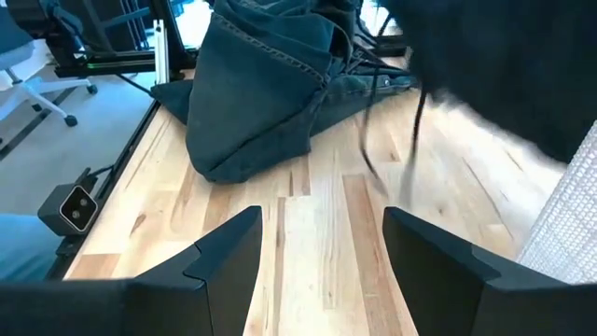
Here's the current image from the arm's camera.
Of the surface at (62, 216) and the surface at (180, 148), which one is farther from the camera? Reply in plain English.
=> In terms of distance to the camera, between the surface at (180, 148) and the surface at (62, 216) the larger belongs to the surface at (180, 148).
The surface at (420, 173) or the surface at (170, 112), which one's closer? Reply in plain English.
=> In this photo, of the surface at (170, 112) and the surface at (420, 173), the one closer to the camera is the surface at (420, 173).
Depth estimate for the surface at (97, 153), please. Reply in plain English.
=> Relative to the camera, the surface at (97, 153) sits at a depth of 187 cm.
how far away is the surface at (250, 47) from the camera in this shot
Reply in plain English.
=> The surface at (250, 47) appears at a camera distance of 39 cm.
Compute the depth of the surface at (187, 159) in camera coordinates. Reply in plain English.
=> Along the camera's viewing axis, the surface at (187, 159) is 47 cm out.
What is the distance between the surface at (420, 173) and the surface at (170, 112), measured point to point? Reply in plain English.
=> Measured in 3D, the distance from the surface at (420, 173) to the surface at (170, 112) is 45 cm.
